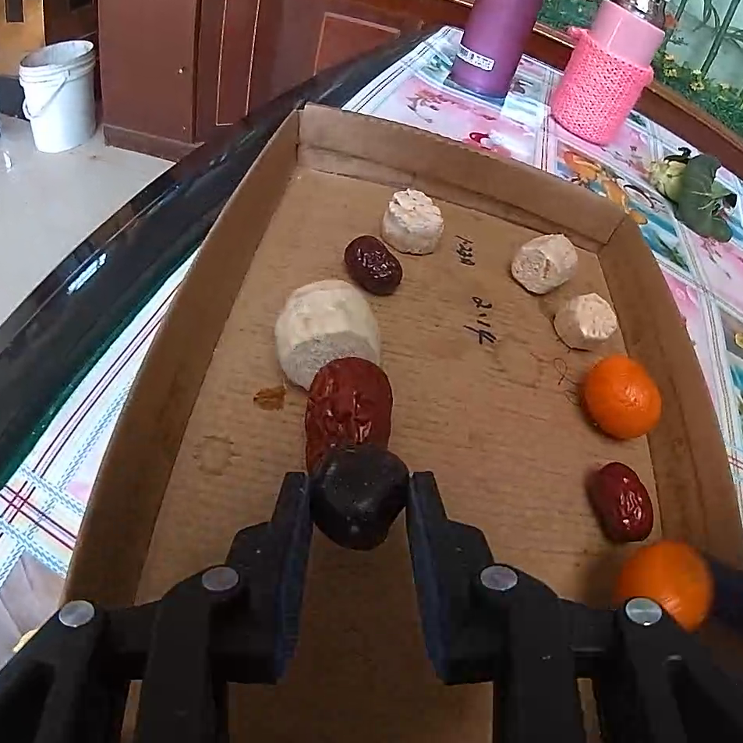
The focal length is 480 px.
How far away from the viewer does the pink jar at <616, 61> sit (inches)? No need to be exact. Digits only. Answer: 13
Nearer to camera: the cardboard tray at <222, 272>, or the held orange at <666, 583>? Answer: held orange
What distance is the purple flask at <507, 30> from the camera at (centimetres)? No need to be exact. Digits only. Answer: 36
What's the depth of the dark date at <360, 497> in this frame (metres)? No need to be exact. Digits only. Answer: 0.11
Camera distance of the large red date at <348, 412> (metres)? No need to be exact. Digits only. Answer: 0.14
